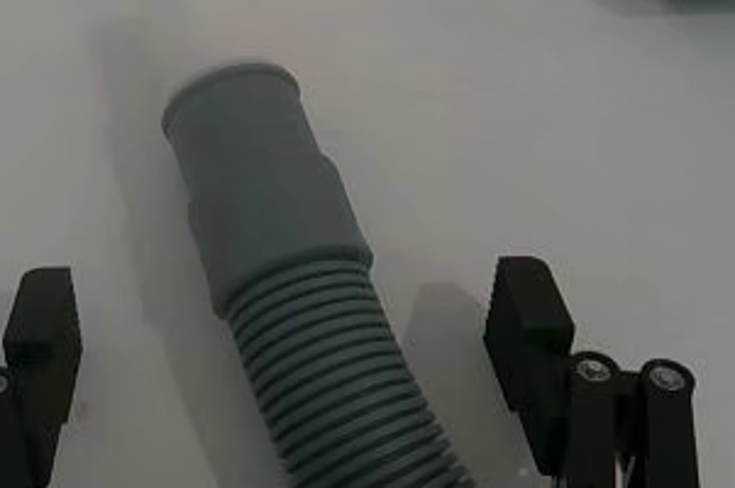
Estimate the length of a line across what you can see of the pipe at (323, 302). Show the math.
Physical span ≈ 2.1 cm
Edge pixels: (234, 343), (372, 280)
Span in pixels = sqrt((372 - 234)^2 + (343 - 280)^2) = 152 px
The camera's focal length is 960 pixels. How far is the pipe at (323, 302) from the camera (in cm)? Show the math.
Depth = focal length * physical span / span in pixels = 960 * 2.1 / 152 = 13.3 cm
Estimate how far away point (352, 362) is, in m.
0.122
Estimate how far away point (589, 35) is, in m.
0.178
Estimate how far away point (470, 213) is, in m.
0.156
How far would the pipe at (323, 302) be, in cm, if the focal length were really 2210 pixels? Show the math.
Depth = focal length * physical span / span in pixels = 2210 * 2.1 / 152 = 30.5 cm
